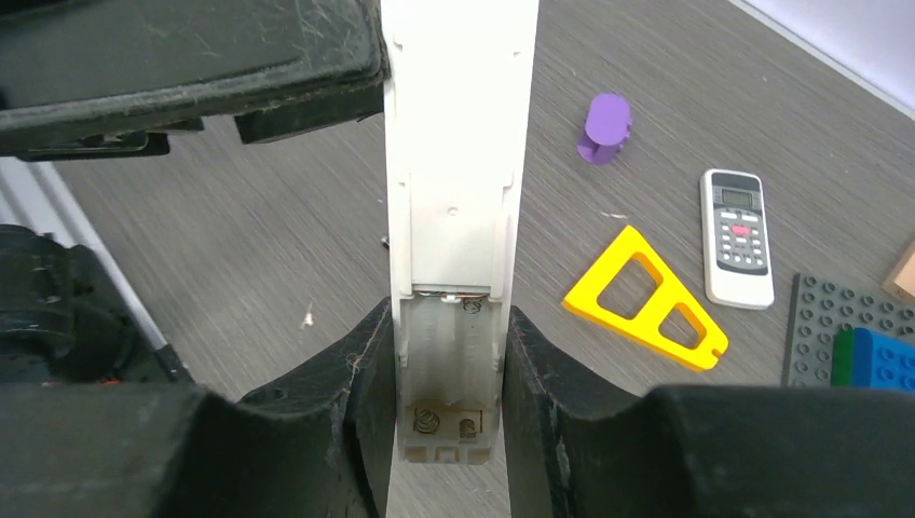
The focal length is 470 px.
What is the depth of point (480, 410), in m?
0.13
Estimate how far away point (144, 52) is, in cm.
8.2
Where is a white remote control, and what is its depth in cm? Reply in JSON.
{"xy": [735, 232], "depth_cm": 41.7}
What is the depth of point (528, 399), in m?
0.09
